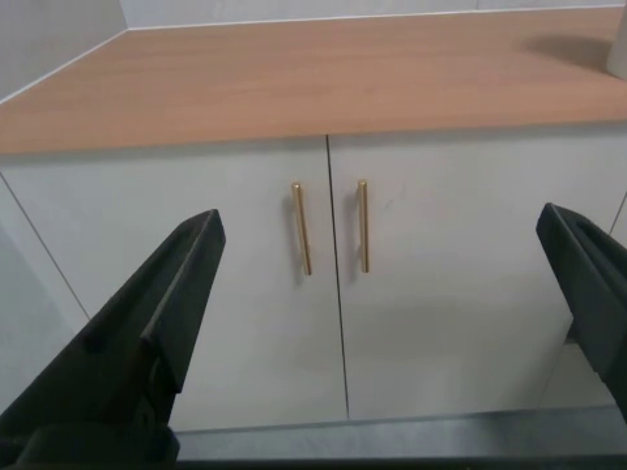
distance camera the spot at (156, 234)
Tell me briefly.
Looks like 57.0 centimeters.
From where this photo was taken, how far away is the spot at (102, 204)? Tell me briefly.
Roughly 54.1 centimeters from the viewpoint.
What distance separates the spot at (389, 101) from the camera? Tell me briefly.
Approximately 50.3 centimeters.
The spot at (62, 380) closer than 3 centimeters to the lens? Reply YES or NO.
NO
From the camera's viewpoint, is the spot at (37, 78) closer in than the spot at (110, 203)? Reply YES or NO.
NO
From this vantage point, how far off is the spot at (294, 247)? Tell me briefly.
Depth: 58.9 centimeters.
